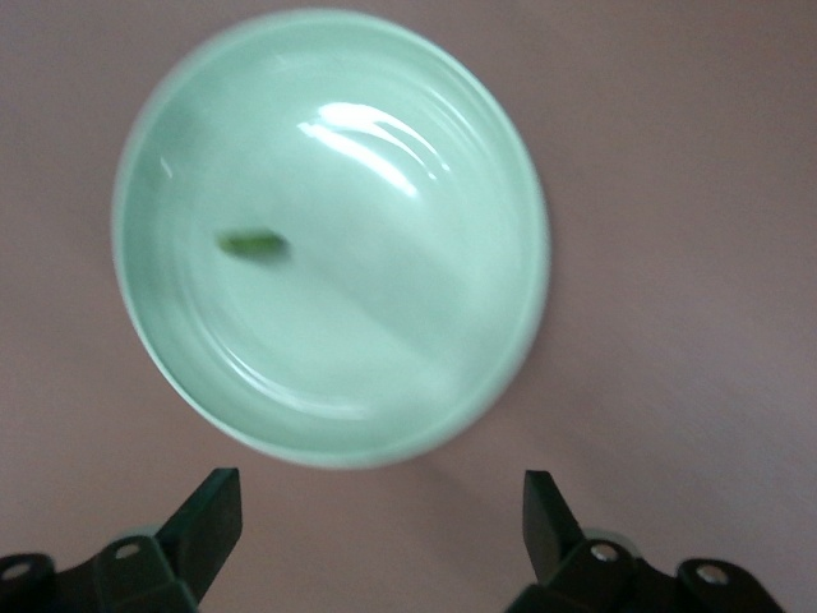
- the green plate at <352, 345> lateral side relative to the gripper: Left.
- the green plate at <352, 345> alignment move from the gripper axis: Left 1.9 cm and up 3.8 cm.
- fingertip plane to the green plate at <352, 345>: 8.6 cm.
